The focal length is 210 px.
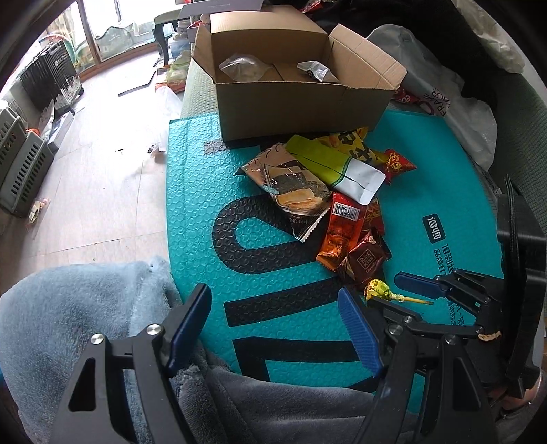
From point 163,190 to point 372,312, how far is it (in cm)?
75.3

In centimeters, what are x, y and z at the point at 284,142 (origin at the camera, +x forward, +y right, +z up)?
(25.6, 1.3, 10.1)

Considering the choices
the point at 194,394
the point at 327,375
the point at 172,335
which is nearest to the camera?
the point at 172,335

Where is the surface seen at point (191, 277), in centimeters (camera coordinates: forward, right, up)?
(19.2, -8.1, -5.4)

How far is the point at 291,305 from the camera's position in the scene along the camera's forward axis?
0.19 metres

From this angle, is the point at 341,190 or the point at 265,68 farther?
the point at 265,68

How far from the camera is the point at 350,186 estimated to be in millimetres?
205

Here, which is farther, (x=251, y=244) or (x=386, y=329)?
(x=251, y=244)

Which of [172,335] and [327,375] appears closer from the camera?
[172,335]

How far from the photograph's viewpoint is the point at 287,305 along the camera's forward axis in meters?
0.19

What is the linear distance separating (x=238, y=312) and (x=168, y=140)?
238mm

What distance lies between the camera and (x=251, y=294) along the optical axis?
188mm

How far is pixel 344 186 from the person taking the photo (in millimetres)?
206

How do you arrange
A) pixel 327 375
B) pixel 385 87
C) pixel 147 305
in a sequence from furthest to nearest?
pixel 385 87, pixel 327 375, pixel 147 305

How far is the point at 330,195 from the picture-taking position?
0.21 meters

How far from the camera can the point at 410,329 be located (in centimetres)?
6.9

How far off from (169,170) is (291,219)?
0.530 feet

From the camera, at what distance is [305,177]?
214 millimetres

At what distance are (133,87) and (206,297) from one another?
4.867 feet

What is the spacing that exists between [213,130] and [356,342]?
280mm

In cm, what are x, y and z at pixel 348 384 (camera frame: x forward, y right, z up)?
(16.0, 7.7, -16.6)

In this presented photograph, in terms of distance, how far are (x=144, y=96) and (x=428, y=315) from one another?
141.3cm

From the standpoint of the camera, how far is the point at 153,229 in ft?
2.04
